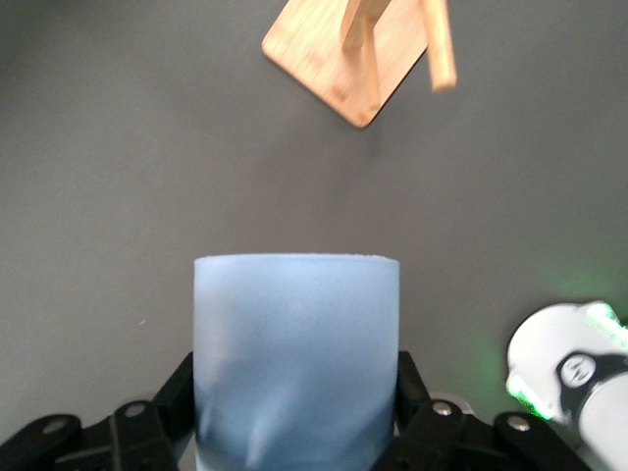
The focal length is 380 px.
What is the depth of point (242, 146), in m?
0.491
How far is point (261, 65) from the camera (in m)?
0.464
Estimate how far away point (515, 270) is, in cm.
54.6
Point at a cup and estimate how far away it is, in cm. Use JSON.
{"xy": [297, 329], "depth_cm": 10.9}
